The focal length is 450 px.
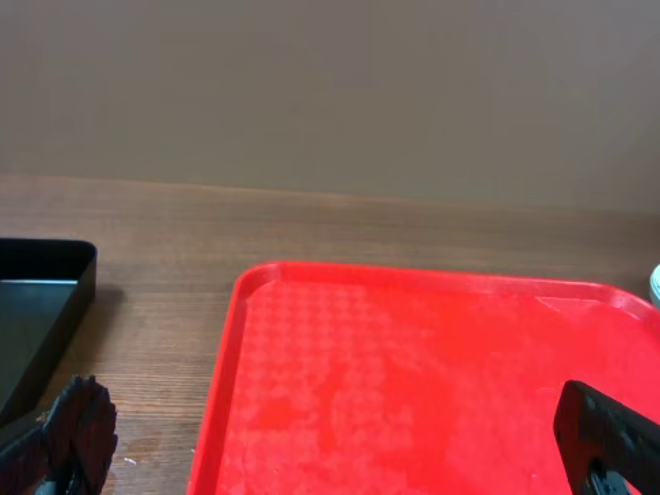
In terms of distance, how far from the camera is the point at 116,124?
0.556 meters

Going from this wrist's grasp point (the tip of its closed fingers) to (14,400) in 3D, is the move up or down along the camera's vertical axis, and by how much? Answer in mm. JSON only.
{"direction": "down", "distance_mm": 51}

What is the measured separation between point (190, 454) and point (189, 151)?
41.6 centimetres

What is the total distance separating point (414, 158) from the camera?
0.619 meters

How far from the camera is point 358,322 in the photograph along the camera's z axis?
383 millimetres

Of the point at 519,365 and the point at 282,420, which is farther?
the point at 519,365

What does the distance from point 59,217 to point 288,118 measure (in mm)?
288

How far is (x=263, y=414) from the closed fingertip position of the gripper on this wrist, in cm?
21.4

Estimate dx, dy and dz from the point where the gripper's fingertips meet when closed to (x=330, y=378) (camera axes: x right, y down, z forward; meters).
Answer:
(0.000, 0.061, 0.228)

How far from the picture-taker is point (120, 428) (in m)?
0.272

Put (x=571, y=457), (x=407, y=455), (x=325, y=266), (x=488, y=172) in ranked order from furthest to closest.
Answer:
(x=488, y=172) > (x=325, y=266) > (x=407, y=455) > (x=571, y=457)

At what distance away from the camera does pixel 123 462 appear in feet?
0.831

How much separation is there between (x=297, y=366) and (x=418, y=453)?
4.09 inches

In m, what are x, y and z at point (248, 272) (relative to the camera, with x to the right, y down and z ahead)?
(-0.074, 0.023, 0.404)

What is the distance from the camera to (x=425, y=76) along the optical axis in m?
0.565

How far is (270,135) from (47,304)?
331 mm

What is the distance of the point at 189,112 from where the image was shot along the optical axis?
0.558m

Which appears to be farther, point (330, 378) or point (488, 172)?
point (488, 172)

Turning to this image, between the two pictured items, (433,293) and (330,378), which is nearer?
(330,378)

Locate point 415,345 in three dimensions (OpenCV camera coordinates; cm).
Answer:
(7.0, 8.1, 36.5)

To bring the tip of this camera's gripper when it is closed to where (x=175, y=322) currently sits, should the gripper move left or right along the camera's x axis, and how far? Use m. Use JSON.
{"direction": "left", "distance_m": 0.125}

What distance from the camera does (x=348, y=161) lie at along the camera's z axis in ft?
2.007

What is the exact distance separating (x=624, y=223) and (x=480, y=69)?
1.064 feet

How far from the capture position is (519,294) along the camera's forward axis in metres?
0.448

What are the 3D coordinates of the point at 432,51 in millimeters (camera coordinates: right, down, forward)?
(127, -243, 550)

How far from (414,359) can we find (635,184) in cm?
55.5

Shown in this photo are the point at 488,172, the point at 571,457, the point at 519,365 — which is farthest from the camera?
the point at 488,172
